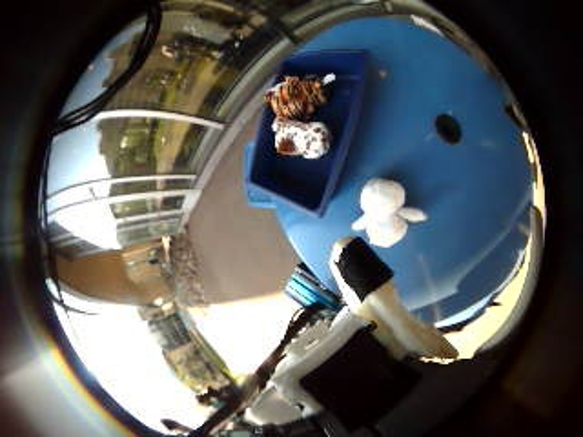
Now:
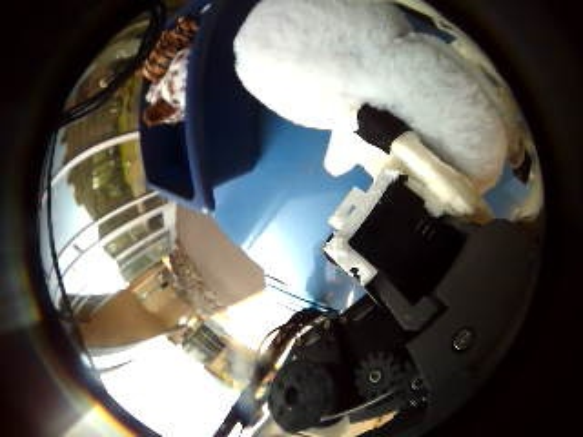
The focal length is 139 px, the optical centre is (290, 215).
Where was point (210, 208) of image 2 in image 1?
[322, 219]
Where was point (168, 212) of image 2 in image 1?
[190, 197]
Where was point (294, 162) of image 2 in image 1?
[351, 209]
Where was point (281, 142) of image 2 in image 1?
[348, 198]
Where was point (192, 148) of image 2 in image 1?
[328, 195]
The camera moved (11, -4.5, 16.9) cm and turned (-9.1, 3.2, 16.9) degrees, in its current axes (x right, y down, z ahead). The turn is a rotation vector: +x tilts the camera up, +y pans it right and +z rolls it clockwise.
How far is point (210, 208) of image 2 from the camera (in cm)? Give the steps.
Match in image 1: (322, 219)
Lens distortion: too large to triangulate
Estimated depth ≈ 10.7 cm
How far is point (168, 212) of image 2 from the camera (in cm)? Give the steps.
Match in image 1: (190, 197)
Lens distortion: too large to triangulate
Estimated depth ≈ 220.8 cm
